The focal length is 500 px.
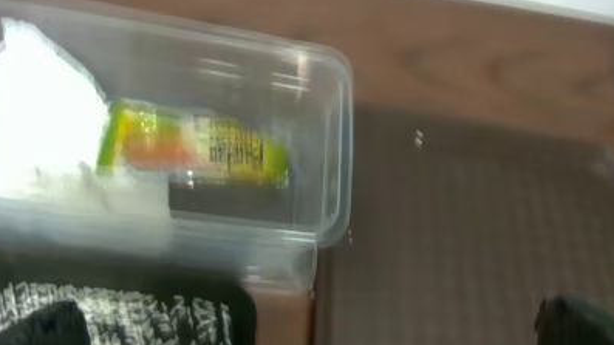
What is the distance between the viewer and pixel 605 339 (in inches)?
2.92

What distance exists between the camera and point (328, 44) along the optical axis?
48.3cm

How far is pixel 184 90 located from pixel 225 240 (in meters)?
0.18

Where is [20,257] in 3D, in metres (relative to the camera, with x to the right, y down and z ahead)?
(-0.190, 0.056, 0.336)

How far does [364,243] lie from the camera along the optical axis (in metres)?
0.39

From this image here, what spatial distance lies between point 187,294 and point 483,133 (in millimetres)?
295

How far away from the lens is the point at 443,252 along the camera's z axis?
15.79 inches

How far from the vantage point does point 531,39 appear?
1.797ft

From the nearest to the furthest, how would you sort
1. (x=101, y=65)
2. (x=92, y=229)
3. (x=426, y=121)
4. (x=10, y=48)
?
(x=92, y=229), (x=10, y=48), (x=101, y=65), (x=426, y=121)

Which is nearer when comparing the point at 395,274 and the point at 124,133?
the point at 124,133

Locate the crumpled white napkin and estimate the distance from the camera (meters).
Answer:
(36, 113), 0.343 meters

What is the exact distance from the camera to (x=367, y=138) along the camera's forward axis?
1.431 ft

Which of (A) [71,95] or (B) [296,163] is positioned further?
(B) [296,163]

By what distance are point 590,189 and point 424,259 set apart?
188mm

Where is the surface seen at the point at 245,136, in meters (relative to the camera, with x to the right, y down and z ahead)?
(-0.049, -0.028, 0.396)

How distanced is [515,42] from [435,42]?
0.325 ft

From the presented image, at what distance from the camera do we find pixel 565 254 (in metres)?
0.42

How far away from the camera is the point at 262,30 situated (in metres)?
0.47
